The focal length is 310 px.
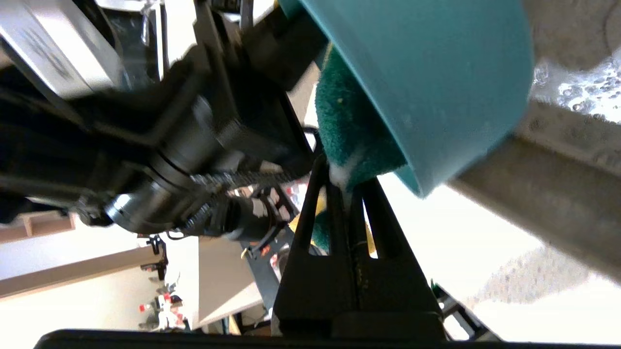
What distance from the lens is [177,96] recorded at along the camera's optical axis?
0.178 metres

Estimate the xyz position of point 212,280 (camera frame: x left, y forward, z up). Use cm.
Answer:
(53.3, 169.3, -56.4)

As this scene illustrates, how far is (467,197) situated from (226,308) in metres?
1.686

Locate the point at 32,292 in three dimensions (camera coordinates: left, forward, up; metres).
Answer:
(2.508, 2.800, -1.041)

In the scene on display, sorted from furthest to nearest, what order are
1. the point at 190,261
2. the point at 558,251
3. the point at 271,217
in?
the point at 190,261, the point at 271,217, the point at 558,251

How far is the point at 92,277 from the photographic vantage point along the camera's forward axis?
3.012 meters

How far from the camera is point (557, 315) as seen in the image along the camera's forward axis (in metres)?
0.226

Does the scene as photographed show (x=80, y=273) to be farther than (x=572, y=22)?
Yes

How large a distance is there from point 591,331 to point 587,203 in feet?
0.636

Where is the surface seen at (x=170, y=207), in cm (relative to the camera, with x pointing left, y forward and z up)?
(10.0, 22.1, -2.2)

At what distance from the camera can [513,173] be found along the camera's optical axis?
1.305ft

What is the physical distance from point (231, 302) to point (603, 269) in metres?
1.760

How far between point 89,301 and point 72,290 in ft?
0.599

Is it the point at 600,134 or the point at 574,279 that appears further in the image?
the point at 600,134

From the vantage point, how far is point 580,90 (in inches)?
13.91

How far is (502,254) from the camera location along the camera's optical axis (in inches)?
9.95

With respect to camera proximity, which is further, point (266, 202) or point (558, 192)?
point (266, 202)

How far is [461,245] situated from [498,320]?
0.066 metres

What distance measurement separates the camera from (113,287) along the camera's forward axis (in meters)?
3.083

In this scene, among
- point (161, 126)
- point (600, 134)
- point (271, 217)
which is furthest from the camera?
point (271, 217)

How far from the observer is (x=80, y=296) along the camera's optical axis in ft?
9.728

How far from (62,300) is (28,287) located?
0.295 meters

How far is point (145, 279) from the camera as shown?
10.523 ft
